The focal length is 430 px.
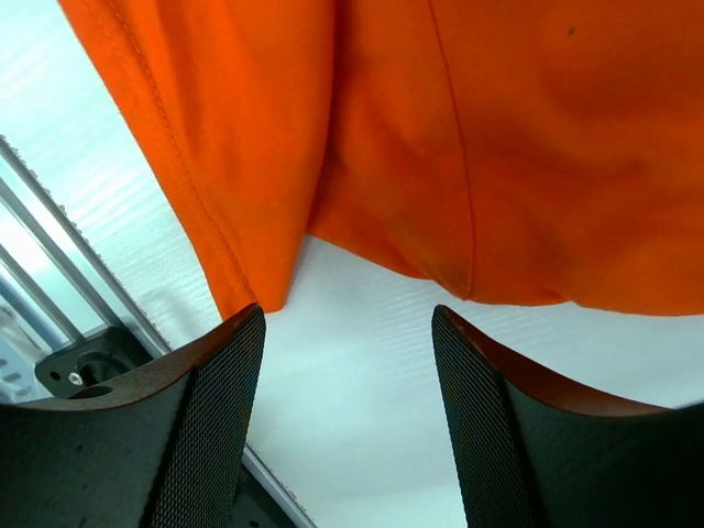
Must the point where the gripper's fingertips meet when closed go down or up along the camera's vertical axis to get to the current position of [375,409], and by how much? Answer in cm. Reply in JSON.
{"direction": "down", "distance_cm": 5.4}

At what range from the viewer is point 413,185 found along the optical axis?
0.143m

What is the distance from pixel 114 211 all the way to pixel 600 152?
0.190m

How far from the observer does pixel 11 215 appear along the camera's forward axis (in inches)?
7.86

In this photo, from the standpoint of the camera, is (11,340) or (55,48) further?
(11,340)

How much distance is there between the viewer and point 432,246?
14.7cm

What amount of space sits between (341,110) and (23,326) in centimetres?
21.6

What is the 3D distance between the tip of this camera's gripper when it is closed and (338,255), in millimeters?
35

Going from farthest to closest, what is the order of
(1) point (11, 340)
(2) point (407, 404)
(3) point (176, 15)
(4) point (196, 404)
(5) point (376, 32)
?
(1) point (11, 340)
(2) point (407, 404)
(3) point (176, 15)
(5) point (376, 32)
(4) point (196, 404)

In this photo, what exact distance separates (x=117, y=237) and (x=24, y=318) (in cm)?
8.9

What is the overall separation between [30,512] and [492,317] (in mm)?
159

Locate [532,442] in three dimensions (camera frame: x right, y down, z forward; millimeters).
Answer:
(28, 28, 67)

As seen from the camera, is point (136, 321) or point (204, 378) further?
point (136, 321)

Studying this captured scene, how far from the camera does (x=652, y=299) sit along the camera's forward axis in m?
0.147

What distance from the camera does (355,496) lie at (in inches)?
9.79

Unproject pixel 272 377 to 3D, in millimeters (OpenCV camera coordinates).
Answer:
(-41, 57, 217)

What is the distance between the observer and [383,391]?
0.207 meters

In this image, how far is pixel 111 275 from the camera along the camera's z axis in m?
0.206

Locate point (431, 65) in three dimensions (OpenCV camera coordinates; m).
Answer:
(0.022, -0.055, 0.119)

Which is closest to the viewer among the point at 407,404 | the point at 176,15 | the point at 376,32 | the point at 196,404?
the point at 196,404

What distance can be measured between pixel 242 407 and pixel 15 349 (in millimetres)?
197

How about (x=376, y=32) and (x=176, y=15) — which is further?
(x=176, y=15)

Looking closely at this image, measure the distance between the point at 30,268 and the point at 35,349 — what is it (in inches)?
2.06

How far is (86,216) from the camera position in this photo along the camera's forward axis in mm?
192

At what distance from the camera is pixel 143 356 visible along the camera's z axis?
222 millimetres

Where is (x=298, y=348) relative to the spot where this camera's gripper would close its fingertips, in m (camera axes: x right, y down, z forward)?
(-0.023, 0.022, 0.055)

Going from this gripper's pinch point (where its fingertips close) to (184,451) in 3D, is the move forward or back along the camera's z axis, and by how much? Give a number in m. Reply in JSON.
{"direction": "back", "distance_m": 0.069}
